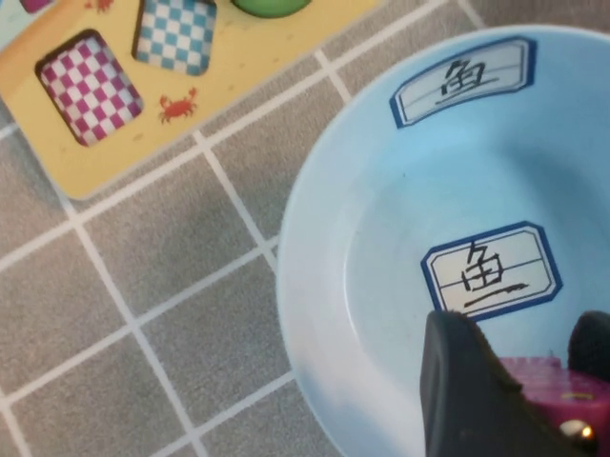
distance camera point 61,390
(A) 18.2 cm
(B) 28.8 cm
A
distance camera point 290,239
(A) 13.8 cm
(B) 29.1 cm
A
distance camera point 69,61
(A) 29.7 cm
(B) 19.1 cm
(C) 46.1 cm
B
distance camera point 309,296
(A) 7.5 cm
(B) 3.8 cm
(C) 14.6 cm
C
